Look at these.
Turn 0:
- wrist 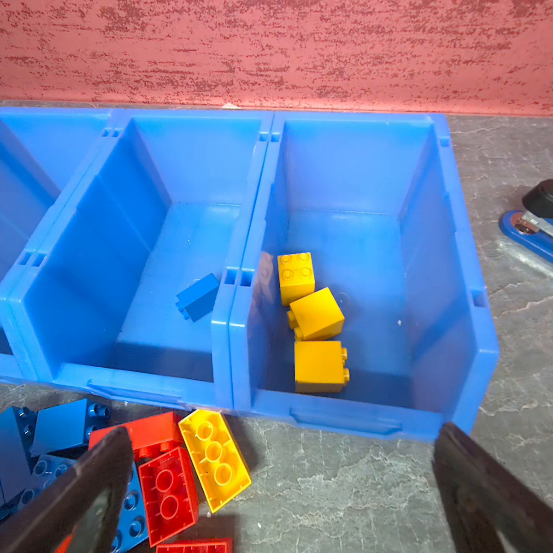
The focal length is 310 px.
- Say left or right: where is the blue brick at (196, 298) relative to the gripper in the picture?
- left
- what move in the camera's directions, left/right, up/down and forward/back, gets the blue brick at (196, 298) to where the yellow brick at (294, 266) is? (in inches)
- right by 3.6 inches / up by 1.1 inches / forward by 0.1 inches
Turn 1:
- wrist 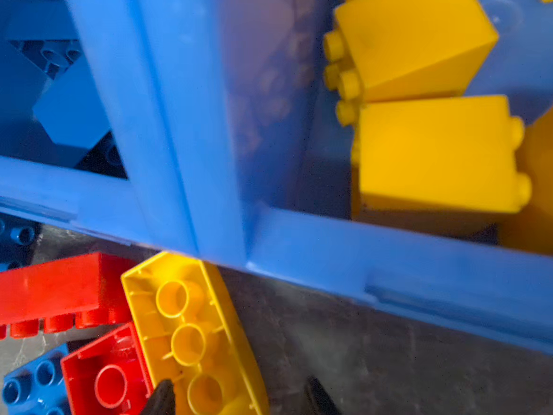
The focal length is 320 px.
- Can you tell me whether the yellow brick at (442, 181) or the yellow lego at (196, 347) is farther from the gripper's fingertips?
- the yellow brick
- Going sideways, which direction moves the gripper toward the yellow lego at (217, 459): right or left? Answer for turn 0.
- left
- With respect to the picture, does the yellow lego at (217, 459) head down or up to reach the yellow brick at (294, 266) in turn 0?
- up
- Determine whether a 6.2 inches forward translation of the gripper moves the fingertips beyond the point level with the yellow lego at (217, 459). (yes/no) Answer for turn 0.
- yes
